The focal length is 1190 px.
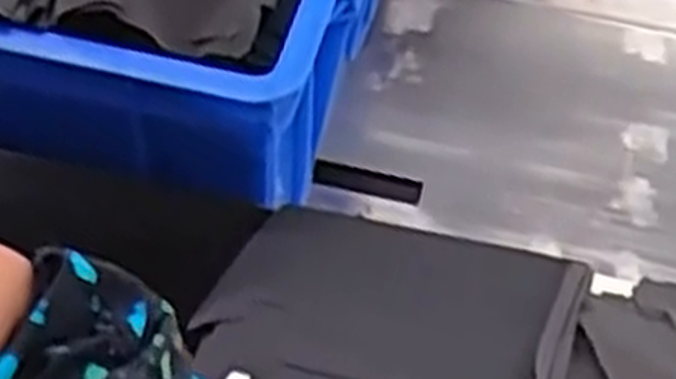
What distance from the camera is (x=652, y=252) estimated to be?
808mm

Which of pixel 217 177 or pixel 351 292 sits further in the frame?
pixel 217 177

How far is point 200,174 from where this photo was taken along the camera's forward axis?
675 mm

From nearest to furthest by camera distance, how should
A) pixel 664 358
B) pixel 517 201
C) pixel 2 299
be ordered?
pixel 2 299
pixel 664 358
pixel 517 201

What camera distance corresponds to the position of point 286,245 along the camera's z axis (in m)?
0.630

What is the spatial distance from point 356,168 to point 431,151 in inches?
2.19

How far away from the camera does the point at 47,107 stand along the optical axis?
2.172 feet

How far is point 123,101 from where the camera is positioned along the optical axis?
2.112ft

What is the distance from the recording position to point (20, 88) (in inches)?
25.78

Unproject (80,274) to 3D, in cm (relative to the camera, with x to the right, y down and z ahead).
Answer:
(-7.9, 2.6, 36.7)

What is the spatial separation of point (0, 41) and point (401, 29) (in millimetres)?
373

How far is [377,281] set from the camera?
1.981ft

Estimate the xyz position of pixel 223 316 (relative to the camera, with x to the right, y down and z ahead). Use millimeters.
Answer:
(-54, 60, 559)

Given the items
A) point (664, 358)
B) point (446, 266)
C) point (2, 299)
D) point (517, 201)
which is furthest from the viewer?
point (517, 201)

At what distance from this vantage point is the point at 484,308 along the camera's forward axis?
584mm

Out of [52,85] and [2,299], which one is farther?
[52,85]

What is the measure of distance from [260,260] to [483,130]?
0.312 meters

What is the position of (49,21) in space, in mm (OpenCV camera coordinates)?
(-152, -88, 637)

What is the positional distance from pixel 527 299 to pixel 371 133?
292mm

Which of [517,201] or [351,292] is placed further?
[517,201]

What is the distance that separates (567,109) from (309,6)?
30.4cm

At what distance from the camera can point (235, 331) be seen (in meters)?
0.549

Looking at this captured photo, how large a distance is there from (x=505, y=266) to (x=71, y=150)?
25.1 centimetres
